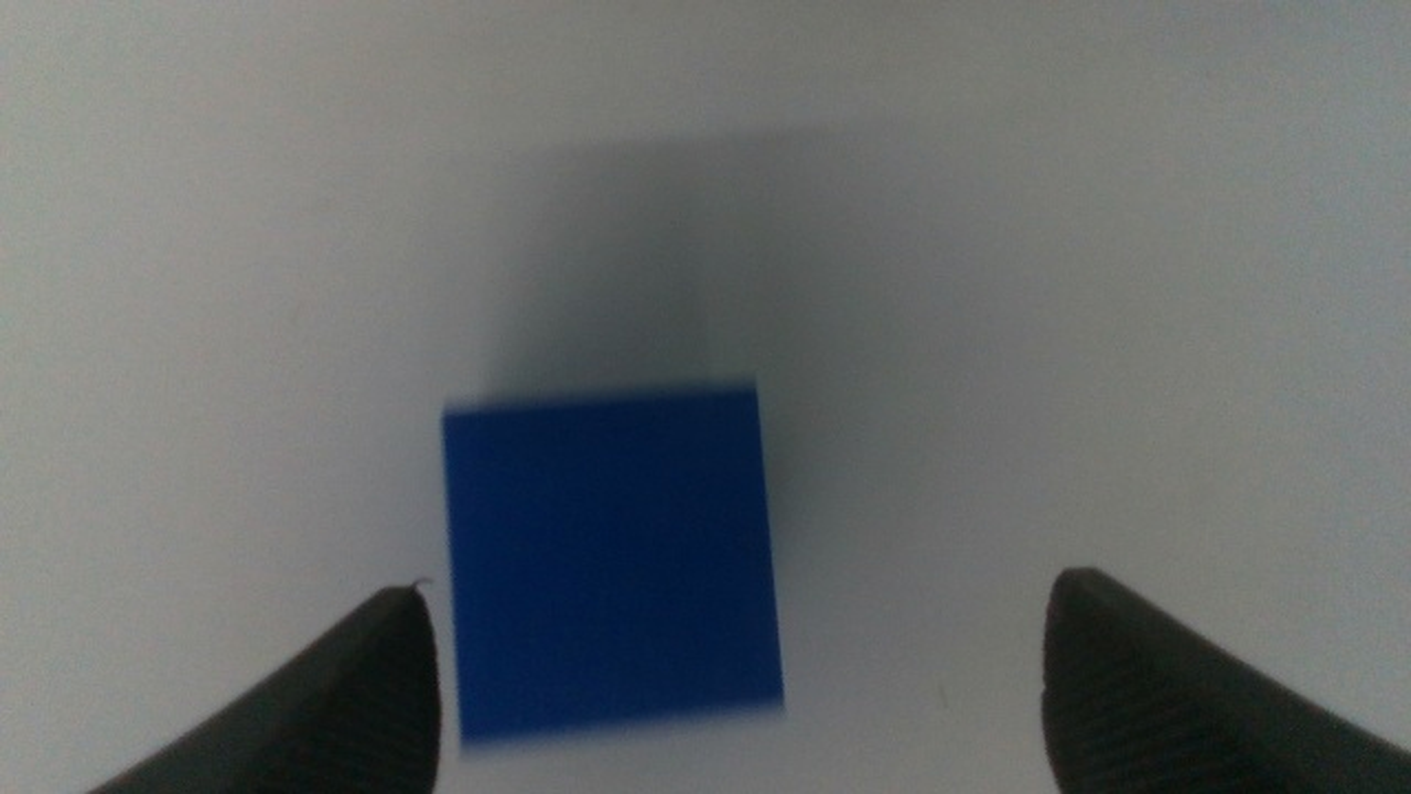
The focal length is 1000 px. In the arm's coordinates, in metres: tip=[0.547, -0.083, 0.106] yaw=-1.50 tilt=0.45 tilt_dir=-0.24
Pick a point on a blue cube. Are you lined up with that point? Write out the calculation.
Blue cube: pixel (614, 552)
Spot straight below the gripper: (702, 593)
Gap right in the picture ≈ -0.015 m
Gap up in the picture ≈ 0.007 m
Picture right, in the arm's axes = (cos(yaw), sin(yaw)) = (cos(-1.50), sin(-1.50)) = (0.071, -0.997)
Picture up, in the arm's axes = (-sin(yaw), cos(yaw)) = (0.997, 0.071)
Move = gap right × picture right + gap up × picture up = -0.015 × (0.071, -0.997) + 0.007 × (0.997, 0.071) = (0.006, 0.015) m
New position = tip + move = (0.547, -0.083) + (0.006, 0.015) = (0.553, -0.068) m
Distance to move = √(0.006² + 0.015²) = 0.016 m
Lined up (within 0.02 m)? 0.016 < 0.02, so yes
